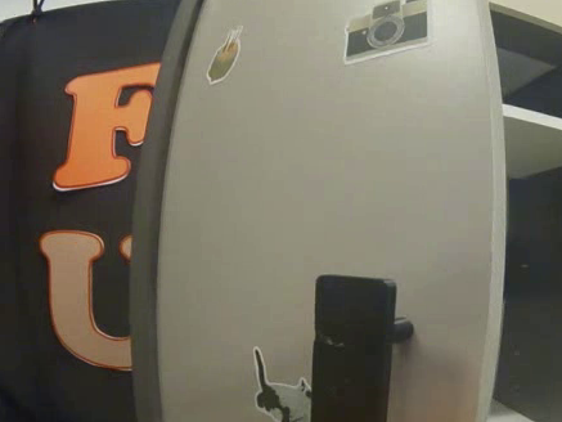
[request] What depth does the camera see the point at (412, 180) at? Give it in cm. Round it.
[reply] Depth: 16 cm.
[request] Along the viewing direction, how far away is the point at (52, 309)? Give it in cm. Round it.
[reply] It's about 78 cm away.
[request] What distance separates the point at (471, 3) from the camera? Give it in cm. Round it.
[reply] About 15 cm from the camera.
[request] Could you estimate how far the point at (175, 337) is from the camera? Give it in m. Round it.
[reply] I'd estimate 0.27 m.
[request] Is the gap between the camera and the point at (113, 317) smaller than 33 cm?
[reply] no
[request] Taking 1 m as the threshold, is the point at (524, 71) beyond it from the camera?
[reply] no
